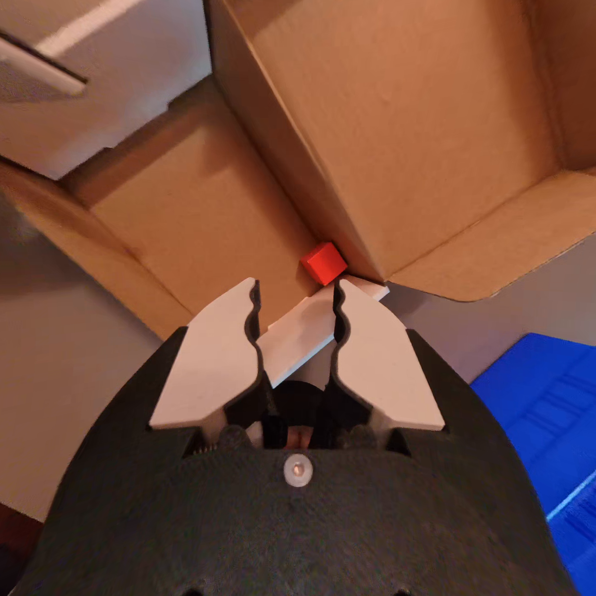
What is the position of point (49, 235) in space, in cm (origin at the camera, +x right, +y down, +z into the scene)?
(-9.2, -2.3, 9.3)

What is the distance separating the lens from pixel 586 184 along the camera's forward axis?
0.108 meters

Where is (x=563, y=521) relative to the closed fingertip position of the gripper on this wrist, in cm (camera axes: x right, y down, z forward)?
(29.4, 25.5, 13.2)

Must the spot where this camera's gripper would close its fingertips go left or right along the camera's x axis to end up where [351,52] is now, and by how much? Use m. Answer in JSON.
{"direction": "right", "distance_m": 0.023}

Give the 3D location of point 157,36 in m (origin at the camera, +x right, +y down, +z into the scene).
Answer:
(-0.056, -0.105, 0.100)

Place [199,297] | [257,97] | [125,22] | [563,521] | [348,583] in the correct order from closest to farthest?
[348,583]
[125,22]
[257,97]
[199,297]
[563,521]

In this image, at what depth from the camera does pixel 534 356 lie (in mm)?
243

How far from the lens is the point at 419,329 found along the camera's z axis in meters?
0.225

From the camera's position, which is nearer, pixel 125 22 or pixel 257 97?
pixel 125 22

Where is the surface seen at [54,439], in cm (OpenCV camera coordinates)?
(-15.7, 9.1, 16.1)

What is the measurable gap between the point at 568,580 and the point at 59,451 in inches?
9.52

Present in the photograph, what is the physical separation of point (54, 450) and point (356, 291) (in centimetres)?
21.7

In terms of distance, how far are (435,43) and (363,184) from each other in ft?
0.197

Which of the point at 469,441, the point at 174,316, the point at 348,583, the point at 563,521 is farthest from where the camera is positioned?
the point at 563,521

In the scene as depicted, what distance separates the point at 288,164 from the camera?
135 millimetres

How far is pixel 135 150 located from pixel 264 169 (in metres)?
0.071

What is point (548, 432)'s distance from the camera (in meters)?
0.189

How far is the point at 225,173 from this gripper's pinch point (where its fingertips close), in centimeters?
8.1

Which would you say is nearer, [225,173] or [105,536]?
[105,536]

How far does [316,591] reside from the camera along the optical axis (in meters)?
0.037

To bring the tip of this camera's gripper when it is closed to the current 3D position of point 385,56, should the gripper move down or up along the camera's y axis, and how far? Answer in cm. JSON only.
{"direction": "up", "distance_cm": 9.3}

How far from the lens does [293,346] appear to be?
146mm

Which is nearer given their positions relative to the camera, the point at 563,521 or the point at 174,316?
the point at 174,316

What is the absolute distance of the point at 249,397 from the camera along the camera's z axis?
0.069 metres

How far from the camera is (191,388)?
0.071 m
